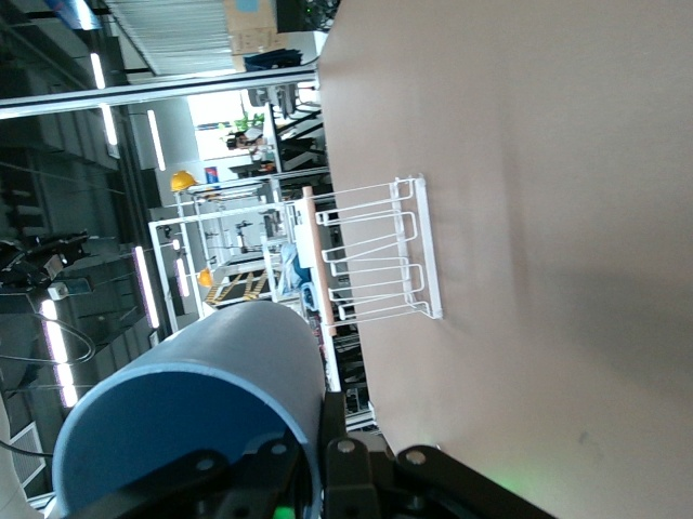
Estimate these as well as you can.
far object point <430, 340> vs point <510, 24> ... point <430, 340>
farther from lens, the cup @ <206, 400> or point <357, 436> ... cup @ <206, 400>
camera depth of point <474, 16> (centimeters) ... 45
